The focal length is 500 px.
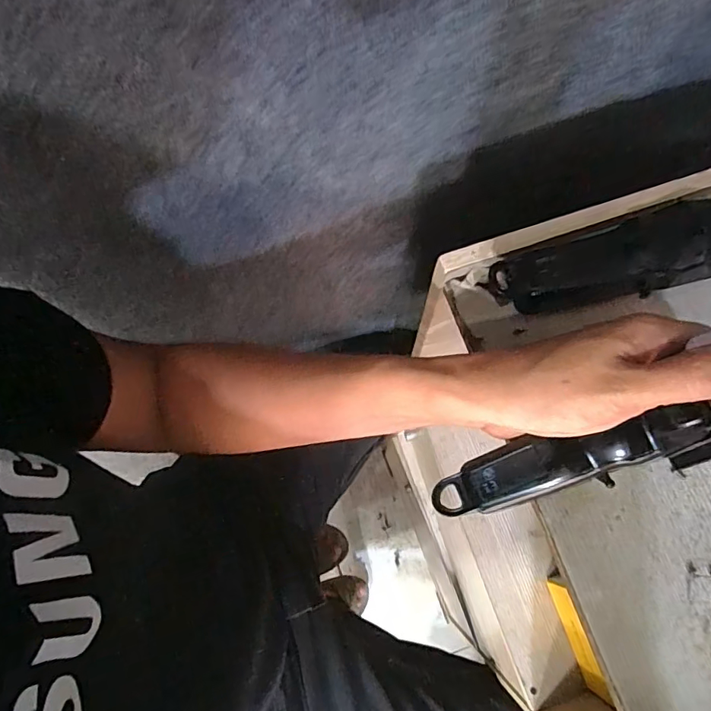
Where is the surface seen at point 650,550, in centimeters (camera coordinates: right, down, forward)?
(17.6, 11.7, 28.3)

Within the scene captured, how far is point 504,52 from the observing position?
0.393 metres

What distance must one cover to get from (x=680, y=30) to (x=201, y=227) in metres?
0.425

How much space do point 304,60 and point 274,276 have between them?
0.805 feet

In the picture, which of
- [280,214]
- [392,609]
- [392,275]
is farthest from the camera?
[392,609]

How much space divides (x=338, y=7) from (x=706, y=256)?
0.260 m

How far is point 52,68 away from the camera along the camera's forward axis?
29.2 cm

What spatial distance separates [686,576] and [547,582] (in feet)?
0.892

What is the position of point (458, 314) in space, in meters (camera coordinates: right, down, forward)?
(0.069, -0.025, 0.338)

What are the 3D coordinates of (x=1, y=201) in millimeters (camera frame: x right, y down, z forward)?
(-235, -99, 355)

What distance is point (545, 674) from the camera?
0.498 metres

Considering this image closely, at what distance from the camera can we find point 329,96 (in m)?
0.376

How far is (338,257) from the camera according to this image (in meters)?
0.576

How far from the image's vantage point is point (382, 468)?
112.1 cm

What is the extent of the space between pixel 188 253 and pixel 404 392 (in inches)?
10.86

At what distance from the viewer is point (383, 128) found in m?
0.415

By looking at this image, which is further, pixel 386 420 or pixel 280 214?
pixel 280 214

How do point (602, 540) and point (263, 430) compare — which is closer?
point (602, 540)

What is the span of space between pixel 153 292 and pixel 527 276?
0.356m

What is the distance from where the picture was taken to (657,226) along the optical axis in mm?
316

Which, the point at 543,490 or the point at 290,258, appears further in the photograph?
the point at 290,258

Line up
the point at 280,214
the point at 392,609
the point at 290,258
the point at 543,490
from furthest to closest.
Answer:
the point at 392,609 > the point at 290,258 > the point at 280,214 > the point at 543,490

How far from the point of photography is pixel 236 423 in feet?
1.183
